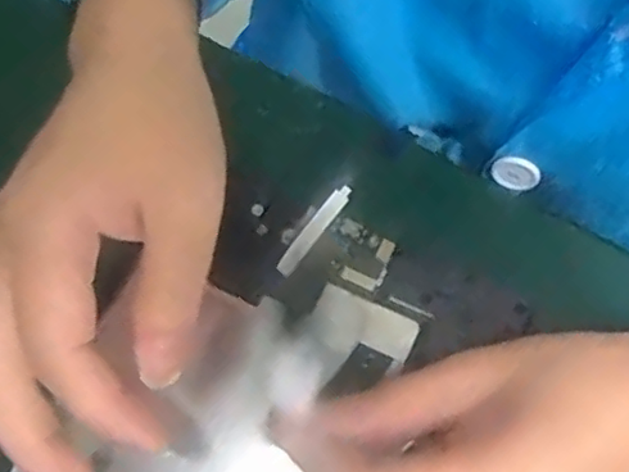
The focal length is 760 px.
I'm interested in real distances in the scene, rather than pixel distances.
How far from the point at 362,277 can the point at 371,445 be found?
8.5cm

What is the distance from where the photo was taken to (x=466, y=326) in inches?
10.98

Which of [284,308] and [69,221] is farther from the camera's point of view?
[284,308]

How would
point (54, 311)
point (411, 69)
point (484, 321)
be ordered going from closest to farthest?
point (54, 311), point (484, 321), point (411, 69)

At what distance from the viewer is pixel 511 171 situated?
31.5 centimetres

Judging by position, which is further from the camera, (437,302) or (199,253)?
(437,302)

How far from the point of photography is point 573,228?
0.300m

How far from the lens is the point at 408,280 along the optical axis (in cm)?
28.6

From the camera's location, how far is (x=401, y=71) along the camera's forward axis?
0.320 meters

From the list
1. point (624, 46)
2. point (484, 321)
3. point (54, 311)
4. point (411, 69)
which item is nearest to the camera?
point (54, 311)

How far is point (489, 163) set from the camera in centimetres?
31.8

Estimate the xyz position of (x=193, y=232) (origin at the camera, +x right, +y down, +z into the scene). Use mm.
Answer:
(-37, -1, 233)

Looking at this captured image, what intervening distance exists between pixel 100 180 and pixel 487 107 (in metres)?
0.160

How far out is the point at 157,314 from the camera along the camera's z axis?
0.734 ft

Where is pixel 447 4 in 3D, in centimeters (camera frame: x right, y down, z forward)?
(5.0, -8.7, 28.4)

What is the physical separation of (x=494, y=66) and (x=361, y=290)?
0.328ft

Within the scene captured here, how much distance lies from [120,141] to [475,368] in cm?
12.8

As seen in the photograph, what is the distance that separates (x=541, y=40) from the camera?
267mm

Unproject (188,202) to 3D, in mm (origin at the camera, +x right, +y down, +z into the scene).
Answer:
(-39, -11, 234)

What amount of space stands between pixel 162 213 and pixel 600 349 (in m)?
0.140

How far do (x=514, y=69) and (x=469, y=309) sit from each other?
9.2 cm

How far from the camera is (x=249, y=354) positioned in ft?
0.908
